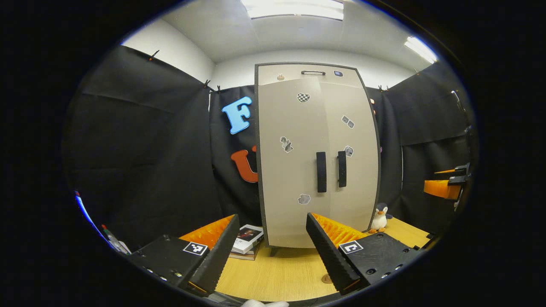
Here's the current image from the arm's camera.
(1) Give me the range from the camera to the toy penguin at (379, 217). A rough figure will do.
Solution: 54 centimetres
(2) For this image, determine the depth of the surface at (196, 90). A rough figure will do.
Solution: 80 centimetres
(3) Of the surface at (370, 210) and the surface at (210, 159), which is a longer way from the camera?
Solution: the surface at (210, 159)
(4) What's the distance to the surface at (234, 156) from the camera position? A rough figure will do.
Solution: 105 centimetres
(5) In this picture, how far from the camera is the surface at (260, 168)? A rough figure will do.
Solution: 48 centimetres
(6) Between the toy penguin at (379, 217) and the surface at (234, 156), how far is it? A rough figure will do.
Solution: 111 centimetres
